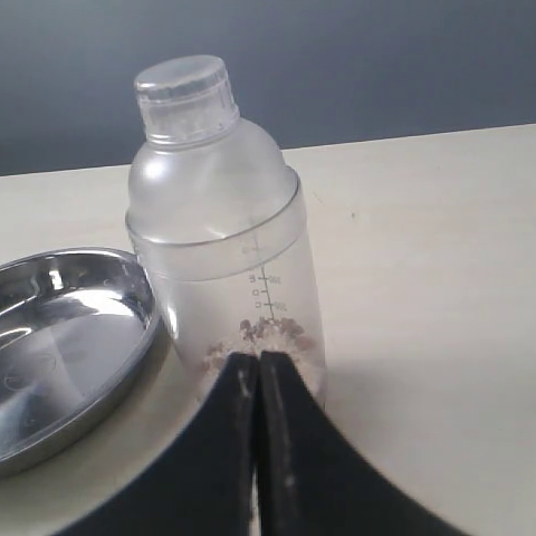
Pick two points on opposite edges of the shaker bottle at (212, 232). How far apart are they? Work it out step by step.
Physical size: about 7.7 cm
Endpoints: (132, 244), (306, 219)
Size in the image = sqrt((306 - 132)^2 + (244 - 219)^2) = 176 px
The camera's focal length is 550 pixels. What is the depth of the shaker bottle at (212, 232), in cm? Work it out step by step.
Distance = focal length * physical size / size in the image = 550 * 7.7 / 176 = 24.1 cm
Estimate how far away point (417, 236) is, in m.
0.44
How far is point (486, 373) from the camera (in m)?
0.31
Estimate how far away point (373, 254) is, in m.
0.43
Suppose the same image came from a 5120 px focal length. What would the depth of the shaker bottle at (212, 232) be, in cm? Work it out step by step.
Distance = focal length * physical size / size in the image = 5120 * 7.7 / 176 = 224.0 cm
